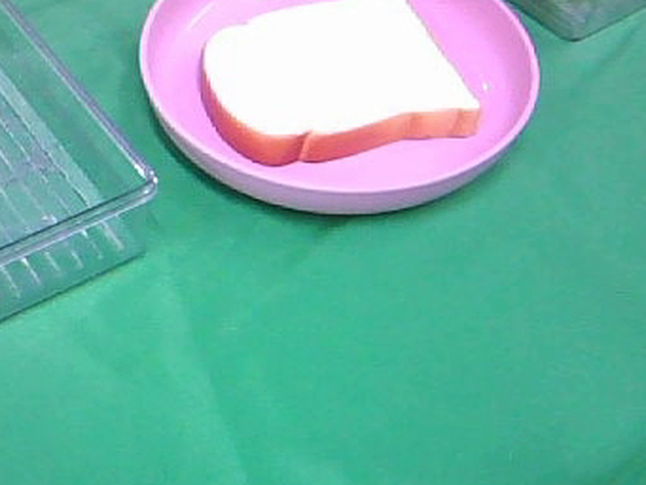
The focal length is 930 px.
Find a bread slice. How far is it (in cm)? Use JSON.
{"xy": [317, 82], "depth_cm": 49.0}
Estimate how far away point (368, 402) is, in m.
0.407
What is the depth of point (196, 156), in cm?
46.5
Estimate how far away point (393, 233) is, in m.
0.464
